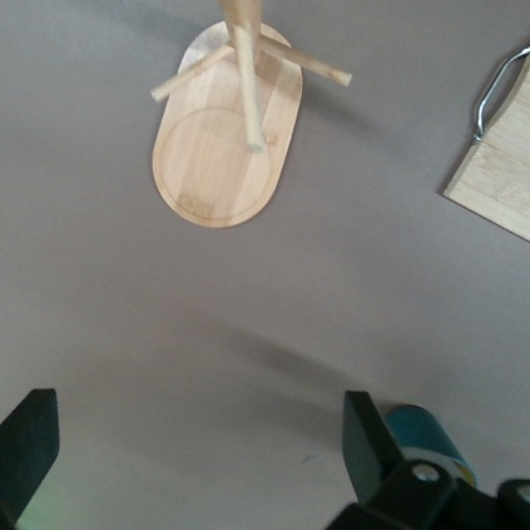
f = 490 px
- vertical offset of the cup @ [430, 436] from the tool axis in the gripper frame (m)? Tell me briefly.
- The gripper should go 0.19 m down.
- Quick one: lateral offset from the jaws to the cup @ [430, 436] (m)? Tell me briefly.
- Roughly 0.23 m right for the cup @ [430, 436].
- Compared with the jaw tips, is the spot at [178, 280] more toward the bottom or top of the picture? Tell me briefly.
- The spot at [178, 280] is nearer the top of the picture than the jaw tips.
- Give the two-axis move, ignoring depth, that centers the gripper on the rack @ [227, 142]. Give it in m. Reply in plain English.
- 0.01 m right and 0.13 m up to line up with the rack @ [227, 142].
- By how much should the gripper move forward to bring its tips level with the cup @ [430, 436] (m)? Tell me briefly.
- The cup @ [430, 436] is 0.34 m ahead.
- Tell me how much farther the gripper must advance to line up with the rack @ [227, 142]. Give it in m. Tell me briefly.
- Roughly 0.37 m ahead of the tips.
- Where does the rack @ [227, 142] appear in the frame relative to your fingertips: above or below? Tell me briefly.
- In the frame, the rack @ [227, 142] is above the fingertips.
